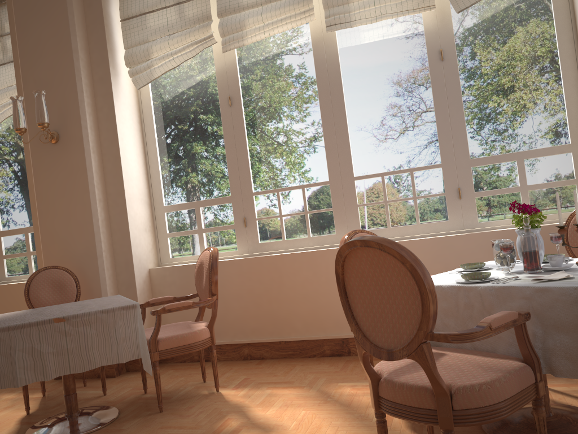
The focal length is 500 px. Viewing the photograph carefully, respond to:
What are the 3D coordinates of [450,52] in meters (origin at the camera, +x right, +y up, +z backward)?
(1.15, 1.21, -3.56)

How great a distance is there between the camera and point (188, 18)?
3958mm

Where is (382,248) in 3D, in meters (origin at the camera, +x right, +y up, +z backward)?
(0.29, -0.08, -1.54)

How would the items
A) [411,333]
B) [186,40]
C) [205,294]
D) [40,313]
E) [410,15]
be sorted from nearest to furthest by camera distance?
[411,333] < [40,313] < [205,294] < [410,15] < [186,40]

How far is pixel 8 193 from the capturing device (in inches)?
191

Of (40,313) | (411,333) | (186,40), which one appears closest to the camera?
(411,333)

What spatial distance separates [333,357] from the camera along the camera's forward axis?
12.2ft

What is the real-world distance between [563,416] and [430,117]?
219cm

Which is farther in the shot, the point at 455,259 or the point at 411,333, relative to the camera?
the point at 455,259

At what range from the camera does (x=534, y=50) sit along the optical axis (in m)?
3.40

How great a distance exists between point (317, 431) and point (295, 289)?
1.48m

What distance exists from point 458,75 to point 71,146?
3.00 metres

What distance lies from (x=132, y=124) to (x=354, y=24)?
2.00 metres

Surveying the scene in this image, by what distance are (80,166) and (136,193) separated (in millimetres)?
476

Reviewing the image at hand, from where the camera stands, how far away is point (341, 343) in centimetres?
371

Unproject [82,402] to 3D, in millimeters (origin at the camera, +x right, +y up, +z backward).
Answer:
(-1392, -1206, -3376)

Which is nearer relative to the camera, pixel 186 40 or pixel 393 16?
pixel 393 16

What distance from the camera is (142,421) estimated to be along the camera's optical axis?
285 centimetres

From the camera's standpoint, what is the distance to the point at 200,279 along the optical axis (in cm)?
341

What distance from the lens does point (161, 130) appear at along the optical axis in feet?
14.1

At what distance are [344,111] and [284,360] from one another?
1942 mm

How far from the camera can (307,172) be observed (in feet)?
12.8
